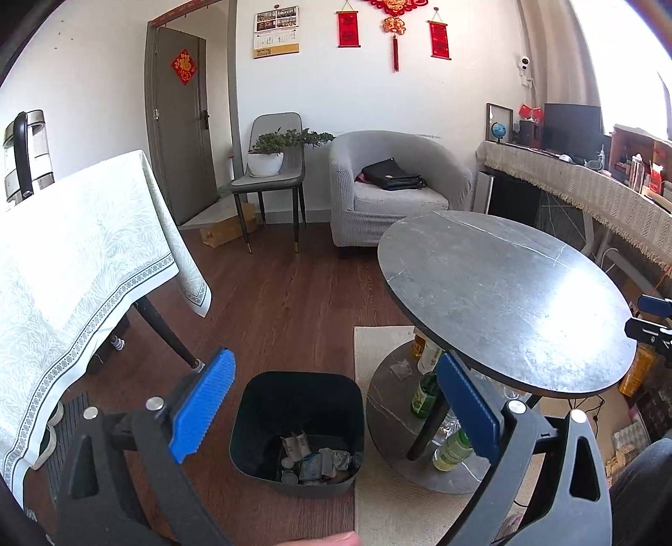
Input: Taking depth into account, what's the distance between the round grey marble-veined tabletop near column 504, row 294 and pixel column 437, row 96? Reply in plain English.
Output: The segment joining the round grey marble-veined tabletop near column 504, row 294 and pixel column 437, row 96 has a length of 1.72 metres.
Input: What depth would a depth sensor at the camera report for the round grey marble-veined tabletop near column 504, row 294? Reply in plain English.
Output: The camera's distance to the round grey marble-veined tabletop near column 504, row 294 comes out to 0.27 metres.
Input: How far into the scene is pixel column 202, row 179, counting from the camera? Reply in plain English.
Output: The camera's distance to pixel column 202, row 179 comes out to 2.34 metres.
